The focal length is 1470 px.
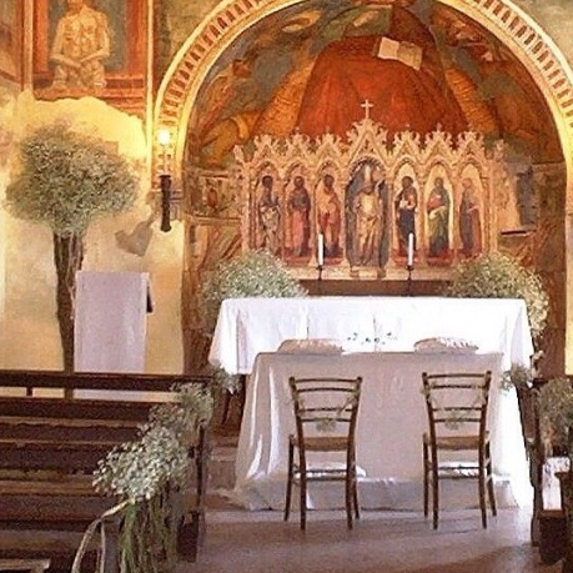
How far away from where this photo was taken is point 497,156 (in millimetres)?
15631

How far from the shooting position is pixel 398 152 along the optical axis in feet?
50.9

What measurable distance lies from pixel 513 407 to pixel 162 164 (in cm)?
527

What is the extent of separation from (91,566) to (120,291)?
728cm

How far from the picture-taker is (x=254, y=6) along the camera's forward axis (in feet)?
47.7

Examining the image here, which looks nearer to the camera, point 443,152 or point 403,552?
point 403,552

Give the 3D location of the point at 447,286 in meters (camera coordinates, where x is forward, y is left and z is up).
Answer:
(14.64, -1.61, 0.00)

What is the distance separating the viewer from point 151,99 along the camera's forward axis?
14609mm

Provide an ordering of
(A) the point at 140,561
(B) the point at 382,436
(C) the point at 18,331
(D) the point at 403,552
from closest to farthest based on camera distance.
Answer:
(A) the point at 140,561
(D) the point at 403,552
(B) the point at 382,436
(C) the point at 18,331

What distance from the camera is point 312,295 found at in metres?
15.2

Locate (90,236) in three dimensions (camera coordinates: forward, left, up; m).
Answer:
(14.55, 1.93, 0.49)

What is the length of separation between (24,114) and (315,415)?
5.64 meters

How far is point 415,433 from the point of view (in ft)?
34.0

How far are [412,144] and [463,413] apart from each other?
574 centimetres

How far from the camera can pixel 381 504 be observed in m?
10.3

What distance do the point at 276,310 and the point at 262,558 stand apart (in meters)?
4.10

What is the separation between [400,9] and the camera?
1545 centimetres

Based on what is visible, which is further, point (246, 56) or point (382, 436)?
point (246, 56)

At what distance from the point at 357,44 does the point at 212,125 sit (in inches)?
77.3

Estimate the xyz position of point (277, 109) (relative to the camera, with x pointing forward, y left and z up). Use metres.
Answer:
(16.48, 0.10, 1.99)

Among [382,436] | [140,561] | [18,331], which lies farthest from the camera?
[18,331]

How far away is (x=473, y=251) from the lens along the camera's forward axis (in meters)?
15.5

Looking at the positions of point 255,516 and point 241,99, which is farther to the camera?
point 241,99
